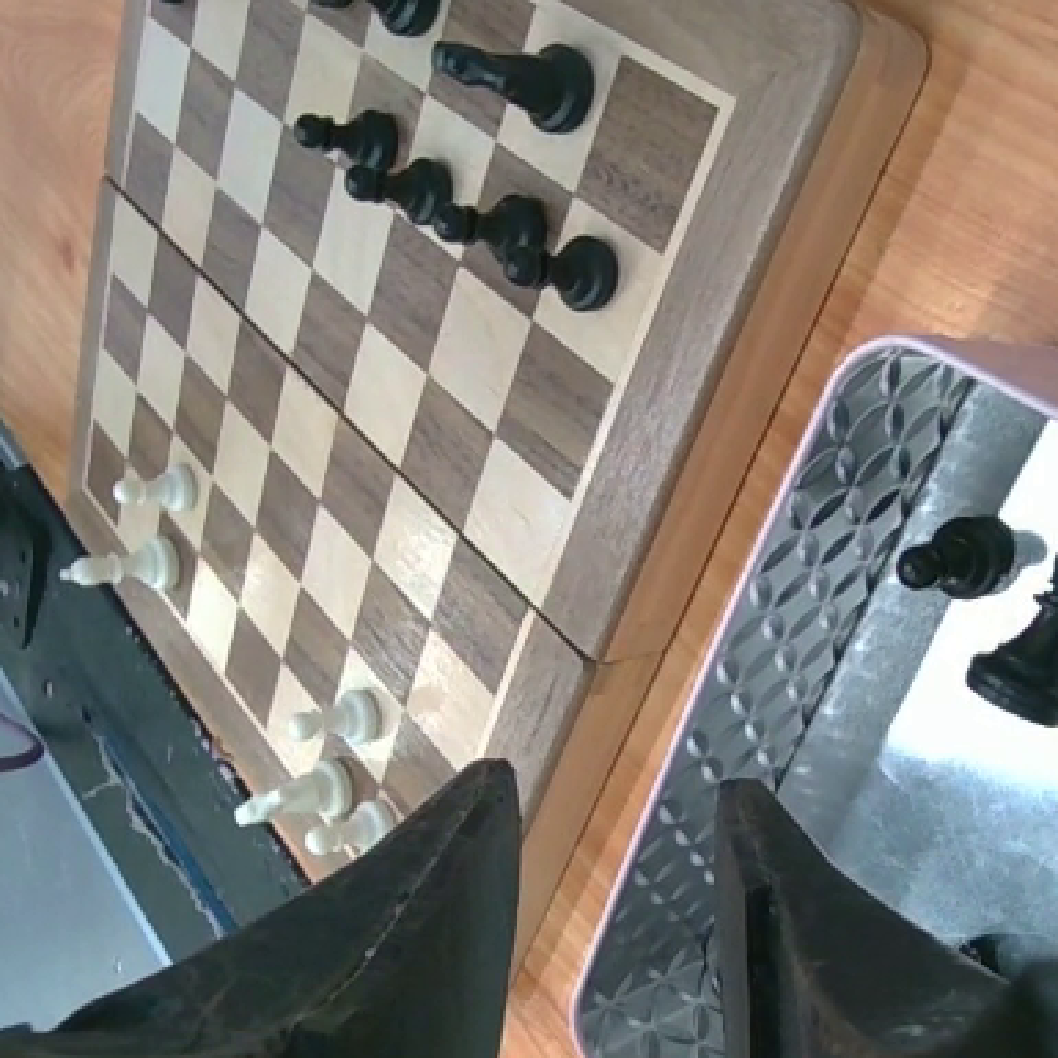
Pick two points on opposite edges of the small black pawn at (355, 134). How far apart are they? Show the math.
Actual size ≈ 2.4 cm
Edges: (299, 120), (398, 145)
Size in pixels = √((398 − 299)² + (145 − 120)²) = 102 px
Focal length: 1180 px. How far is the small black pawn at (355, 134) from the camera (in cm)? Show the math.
Depth = focal length × actual size ÷ size in pixels = 1180 × 2.4 ÷ 102 = 27.8 cm
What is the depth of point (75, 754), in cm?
57.7
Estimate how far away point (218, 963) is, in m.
0.088
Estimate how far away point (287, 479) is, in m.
0.356
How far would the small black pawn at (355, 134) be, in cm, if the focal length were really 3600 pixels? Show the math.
Depth = focal length × actual size ÷ size in pixels = 3600 × 2.4 ÷ 102 = 84.7 cm
